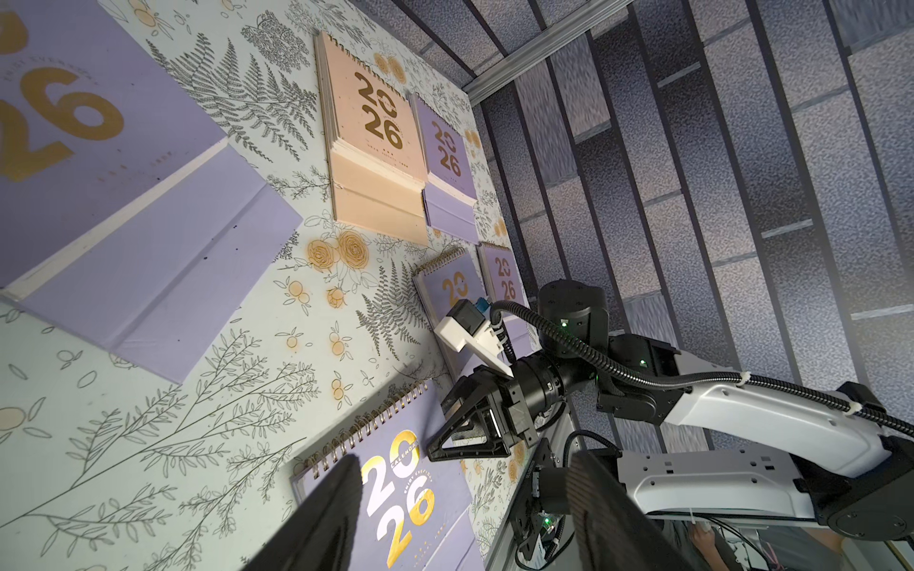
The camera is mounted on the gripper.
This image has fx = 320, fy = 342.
claw alignment to the back lavender calendar at (x=414, y=532) - Left 0.045 m and down 0.242 m.
